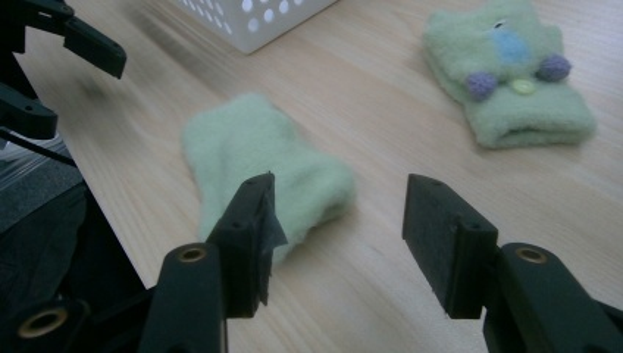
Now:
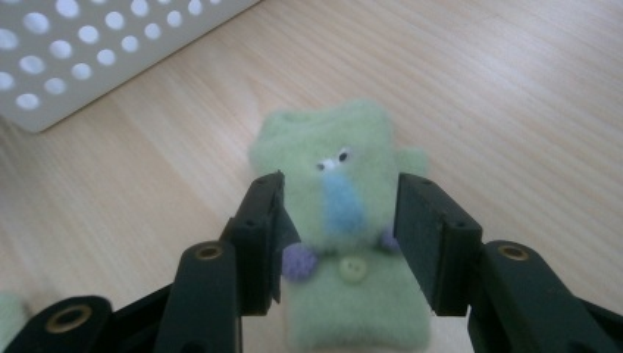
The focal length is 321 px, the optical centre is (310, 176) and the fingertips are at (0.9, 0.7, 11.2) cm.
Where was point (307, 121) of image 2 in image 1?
[465, 11]
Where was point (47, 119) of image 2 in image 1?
[256, 44]
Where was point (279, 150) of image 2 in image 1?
[449, 25]
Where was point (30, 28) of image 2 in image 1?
out of view
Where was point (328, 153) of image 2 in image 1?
[485, 25]
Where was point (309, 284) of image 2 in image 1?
[490, 100]
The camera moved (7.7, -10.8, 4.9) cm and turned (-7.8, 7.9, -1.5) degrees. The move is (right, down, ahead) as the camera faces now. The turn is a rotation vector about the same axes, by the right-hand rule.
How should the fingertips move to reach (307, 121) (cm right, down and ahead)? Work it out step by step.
Match in image 1: (465, 11)
Lens distortion: small
Without the rotation = (465, 11) rotated by (7.8, -7.9, 1.5) degrees = (428, -33)
Shift in y = -33 - 121 = -154 px
Pixels from centre = -33 - 176 = -209 px
Depth = (focal length * move down - pixels from centre * move ahead) / shift = (321 * (-10.8) - (-209) * 4.9) / (-154) = (-3466.8 - (-1024.1)) / (-154) = -2442.7 / (-154) = 15.9 cm
Right of the camera = (x - centre x) * depth / focal length = (307 - 310) * 15.9 / 321 = -0.1 cm
Down from the camera = (y - centre y) * depth / focal length = (121 - 176) * 15.9 / 321 = -2.7 cm
Offset = (right, down, depth) - fingertips = (-0.1, -2.7, 15.9) - (0.9, 0.7, 11.2) = (-1.0, -3.4, 4.7) cm
Between the fingers? no
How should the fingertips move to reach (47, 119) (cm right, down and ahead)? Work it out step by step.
Match in image 1: (256, 44)
Lens distortion: small
Without the rotation = (256, 44) rotated by (7.8, -7.9, 1.5) degrees = (208, -18)
Shift in x = 208 - 47 = 161 px
Pixels from centre = 208 - 310 = -102 px
Depth = (focal length * move right - pixels from centre * move ahead) / shift = (321 * 7.7 - (-102) * 4.9) / 161 = (2471.7 - (-499.8)) / 161 = 2971.5 / 161 = 18.5 cm
Right of the camera ≈ -15.4 cm
Down from the camera ≈ -3.3 cm
Offset = (right, down, depth) - fingertips = (-15.4, -3.3, 18.5) - (0.9, 0.7, 11.2) = (-16.3, -4.0, 7.3) cm
Between the fingers? no
